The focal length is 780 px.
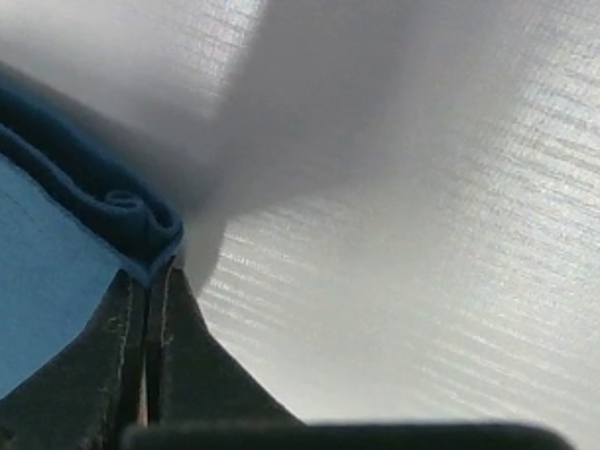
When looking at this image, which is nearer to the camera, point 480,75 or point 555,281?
point 480,75

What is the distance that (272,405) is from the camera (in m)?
0.086

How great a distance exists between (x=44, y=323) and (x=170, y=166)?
0.060 meters

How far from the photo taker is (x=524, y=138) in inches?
5.19

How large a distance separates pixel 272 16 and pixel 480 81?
0.035m

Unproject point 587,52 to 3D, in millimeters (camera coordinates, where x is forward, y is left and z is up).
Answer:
(121, -42, 26)

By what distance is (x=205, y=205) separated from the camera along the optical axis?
15.8 centimetres

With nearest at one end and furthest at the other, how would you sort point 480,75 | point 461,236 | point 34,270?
point 480,75 → point 461,236 → point 34,270

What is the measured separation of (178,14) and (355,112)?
0.035 metres

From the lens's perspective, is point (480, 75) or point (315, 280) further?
point (315, 280)

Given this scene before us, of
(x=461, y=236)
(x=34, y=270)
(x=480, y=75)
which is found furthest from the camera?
(x=34, y=270)

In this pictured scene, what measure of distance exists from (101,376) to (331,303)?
0.262 feet

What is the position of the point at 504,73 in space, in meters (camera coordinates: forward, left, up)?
(0.126, -0.032, 0.024)

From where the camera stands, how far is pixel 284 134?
142 millimetres

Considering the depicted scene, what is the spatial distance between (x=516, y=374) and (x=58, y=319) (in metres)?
0.103

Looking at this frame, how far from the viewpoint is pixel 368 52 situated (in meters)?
0.128

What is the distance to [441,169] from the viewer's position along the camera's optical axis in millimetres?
139

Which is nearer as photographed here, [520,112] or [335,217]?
[520,112]

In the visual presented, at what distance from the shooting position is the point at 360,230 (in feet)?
0.499

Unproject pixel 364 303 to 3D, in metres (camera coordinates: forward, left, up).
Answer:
(0.164, -0.013, -0.016)

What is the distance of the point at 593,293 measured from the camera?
0.486ft

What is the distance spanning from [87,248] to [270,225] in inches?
1.59

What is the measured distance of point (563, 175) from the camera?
5.30 inches
